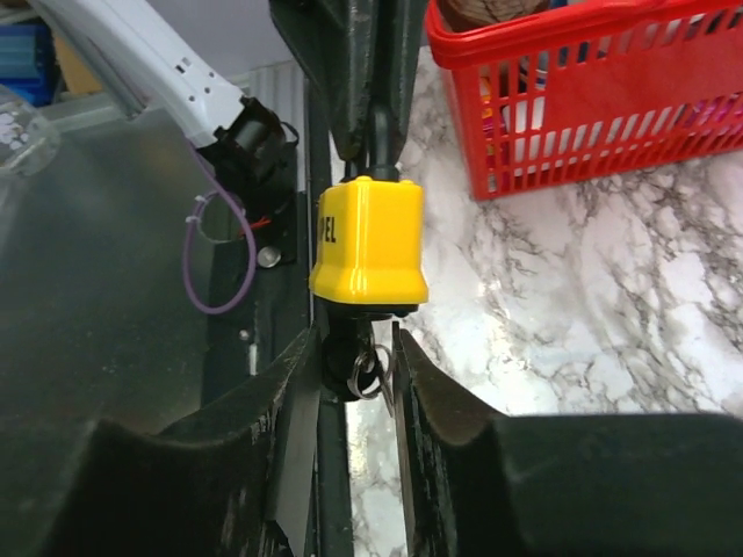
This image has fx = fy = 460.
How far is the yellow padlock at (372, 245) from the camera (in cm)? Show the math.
Real span ≈ 3.3 cm
Edge pixels: (367, 305), (378, 181)
Span in pixels = sqrt((378 - 367)^2 + (305 - 181)^2) = 124 px
Depth = focal length * real span / span in pixels = 460 * 3.3 / 124 = 12.2 cm
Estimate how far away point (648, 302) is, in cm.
45.0
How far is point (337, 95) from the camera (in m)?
0.14
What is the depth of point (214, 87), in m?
0.45
